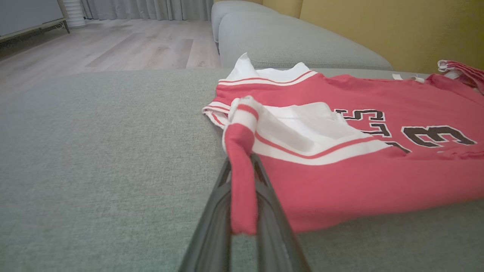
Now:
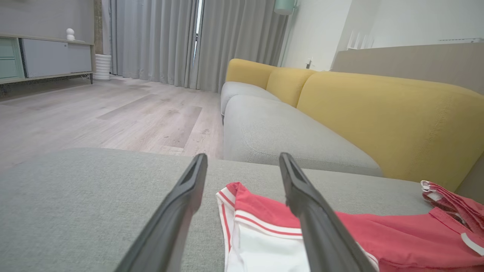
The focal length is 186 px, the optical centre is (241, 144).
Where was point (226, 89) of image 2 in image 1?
[215, 11]
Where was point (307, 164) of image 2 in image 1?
[313, 67]
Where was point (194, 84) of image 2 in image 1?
[179, 15]
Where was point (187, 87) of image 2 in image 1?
[172, 19]
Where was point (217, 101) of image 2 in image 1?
[208, 29]
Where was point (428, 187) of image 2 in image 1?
[445, 66]
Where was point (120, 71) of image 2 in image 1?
[95, 14]
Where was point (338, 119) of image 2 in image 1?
[347, 22]
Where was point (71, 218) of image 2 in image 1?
[70, 118]
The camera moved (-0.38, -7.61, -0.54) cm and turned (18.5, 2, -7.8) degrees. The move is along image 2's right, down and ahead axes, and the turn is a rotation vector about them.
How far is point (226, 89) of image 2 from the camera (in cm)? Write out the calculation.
Match in image 1: (215, 11)
Lens distortion: small
With the camera's turn undone = (215, 11) rotated by (-18.5, -2, 7.8) degrees = (225, 84)
Parallax in y = 84 − 89 = -5 px, too small to triangulate
Depth ≈ 206.6 cm
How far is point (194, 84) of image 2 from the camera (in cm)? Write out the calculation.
Match in image 1: (179, 15)
Lens distortion: small
With the camera's turn undone = (179, 15) rotated by (-18.5, -2, 7.8) degrees = (194, 83)
Parallax in y = 83 − 84 = -1 px, too small to triangulate
Depth ≈ 343.8 cm
